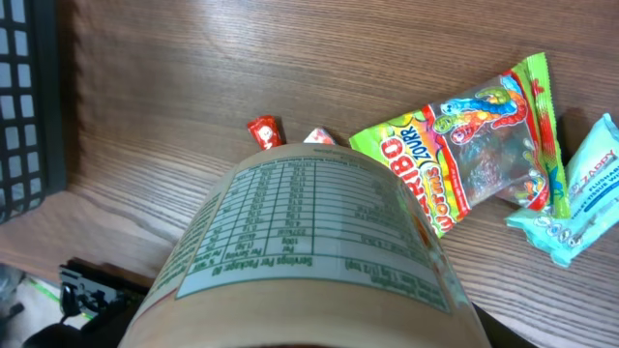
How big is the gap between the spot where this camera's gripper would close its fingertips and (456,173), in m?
0.239

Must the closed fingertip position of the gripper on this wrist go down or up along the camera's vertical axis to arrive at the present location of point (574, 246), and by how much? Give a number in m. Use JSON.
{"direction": "down", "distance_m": 0.035}

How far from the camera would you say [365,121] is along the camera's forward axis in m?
0.335

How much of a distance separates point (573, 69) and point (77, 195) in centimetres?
62.4

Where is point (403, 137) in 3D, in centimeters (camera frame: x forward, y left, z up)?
(31.0, -9.6, 3.5)

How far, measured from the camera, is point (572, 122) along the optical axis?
0.944 feet

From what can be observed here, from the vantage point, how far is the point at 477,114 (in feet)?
0.904

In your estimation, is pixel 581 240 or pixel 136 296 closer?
pixel 581 240

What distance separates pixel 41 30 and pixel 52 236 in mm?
314

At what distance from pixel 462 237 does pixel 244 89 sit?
293mm

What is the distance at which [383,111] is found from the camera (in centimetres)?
32.8

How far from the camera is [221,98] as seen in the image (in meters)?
0.372

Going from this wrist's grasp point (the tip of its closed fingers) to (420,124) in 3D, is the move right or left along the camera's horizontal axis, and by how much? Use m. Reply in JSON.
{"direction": "right", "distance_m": 0.110}

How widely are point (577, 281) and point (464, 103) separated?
22.3cm

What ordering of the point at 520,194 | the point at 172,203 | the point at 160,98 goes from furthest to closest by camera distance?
the point at 172,203 > the point at 160,98 > the point at 520,194

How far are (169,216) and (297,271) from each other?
430 millimetres

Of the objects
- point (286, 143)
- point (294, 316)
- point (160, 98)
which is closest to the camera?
point (294, 316)

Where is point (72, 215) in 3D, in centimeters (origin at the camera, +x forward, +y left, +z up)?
(47.9, 36.2, -6.5)

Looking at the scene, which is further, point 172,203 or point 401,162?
point 172,203

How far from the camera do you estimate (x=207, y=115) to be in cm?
38.1

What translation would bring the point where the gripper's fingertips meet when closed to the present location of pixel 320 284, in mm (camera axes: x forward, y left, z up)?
(-49, -2, 18)

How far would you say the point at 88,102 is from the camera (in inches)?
16.61

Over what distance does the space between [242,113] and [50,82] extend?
0.884 ft

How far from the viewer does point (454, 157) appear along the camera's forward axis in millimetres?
289

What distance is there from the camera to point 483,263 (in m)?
0.338

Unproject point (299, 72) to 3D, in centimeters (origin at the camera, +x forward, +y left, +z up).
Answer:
(34.1, 0.8, 10.9)
